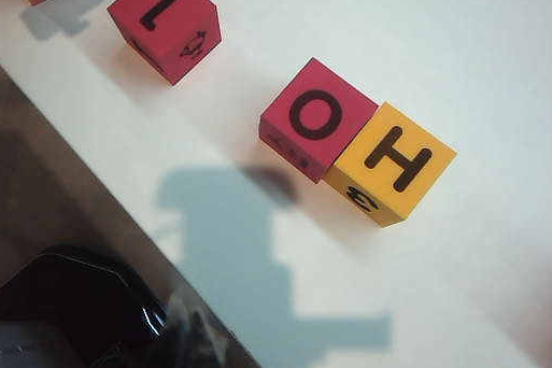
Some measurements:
The yellow block @ [391, 165]: left or right of the hand?
right

How far must the end effector move forward until its tips are level with the yellow block @ [391, 165], in centimetres? Leave out the unit.
16.7

